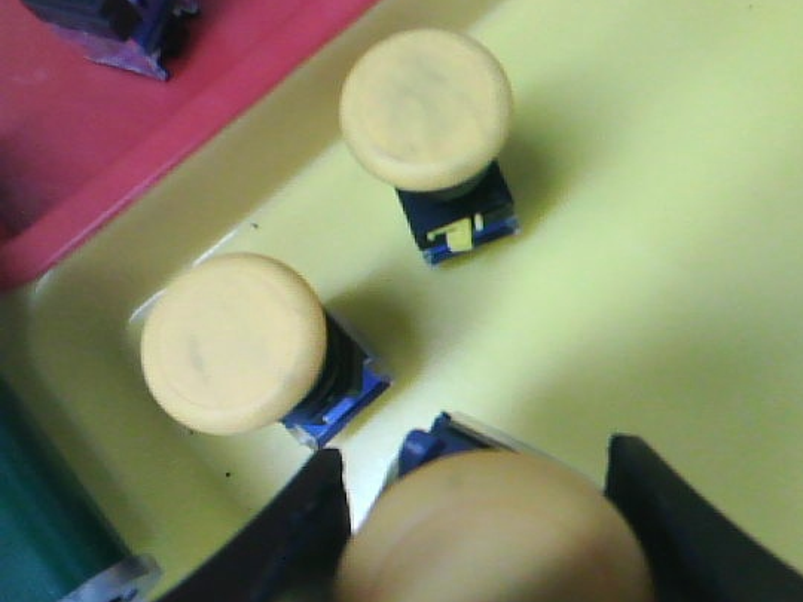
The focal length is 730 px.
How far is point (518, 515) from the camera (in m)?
0.08
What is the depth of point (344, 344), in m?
0.19
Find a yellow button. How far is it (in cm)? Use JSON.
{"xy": [235, 329], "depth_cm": 15.3}
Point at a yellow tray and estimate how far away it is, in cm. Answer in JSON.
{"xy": [721, 287], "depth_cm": 22.3}
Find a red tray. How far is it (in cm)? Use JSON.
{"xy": [91, 133], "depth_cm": 25.0}
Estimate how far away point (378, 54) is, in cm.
16.5
